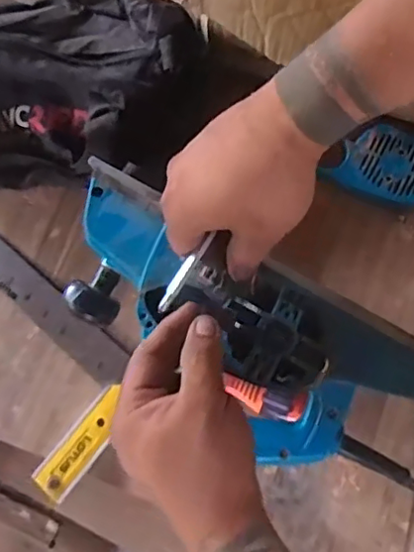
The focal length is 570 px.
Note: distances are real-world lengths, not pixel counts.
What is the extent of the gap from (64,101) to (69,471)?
0.361 metres

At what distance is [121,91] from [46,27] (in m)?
0.128

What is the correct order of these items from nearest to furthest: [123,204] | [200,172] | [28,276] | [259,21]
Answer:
1. [200,172]
2. [259,21]
3. [123,204]
4. [28,276]

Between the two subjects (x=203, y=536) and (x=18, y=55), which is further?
(x=18, y=55)

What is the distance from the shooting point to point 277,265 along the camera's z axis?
458 millimetres

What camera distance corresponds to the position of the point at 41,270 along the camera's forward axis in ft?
2.059

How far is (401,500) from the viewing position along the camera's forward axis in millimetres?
583

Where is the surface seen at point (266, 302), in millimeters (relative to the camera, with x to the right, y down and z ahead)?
(48, 19, 462)

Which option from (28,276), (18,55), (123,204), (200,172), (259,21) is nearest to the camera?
(200,172)

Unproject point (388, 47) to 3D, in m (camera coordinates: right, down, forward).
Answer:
(0.101, -0.127, 0.294)

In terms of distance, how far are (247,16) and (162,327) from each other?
0.254m

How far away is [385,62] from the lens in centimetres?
29.8

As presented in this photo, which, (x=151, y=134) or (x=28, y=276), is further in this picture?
(x=28, y=276)

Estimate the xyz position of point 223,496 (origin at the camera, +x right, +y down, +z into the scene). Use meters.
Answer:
(0.011, 0.124, 0.363)

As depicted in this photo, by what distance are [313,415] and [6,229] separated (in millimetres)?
375

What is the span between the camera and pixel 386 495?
1.916 ft

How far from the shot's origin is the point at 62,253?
0.631 m

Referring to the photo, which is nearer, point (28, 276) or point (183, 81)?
point (183, 81)

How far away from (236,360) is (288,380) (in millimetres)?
43

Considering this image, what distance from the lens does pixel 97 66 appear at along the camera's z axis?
1.812 feet

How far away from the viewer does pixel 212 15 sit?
1.562 ft

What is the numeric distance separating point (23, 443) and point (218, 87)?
40.0 centimetres

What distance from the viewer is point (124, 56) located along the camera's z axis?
555 millimetres
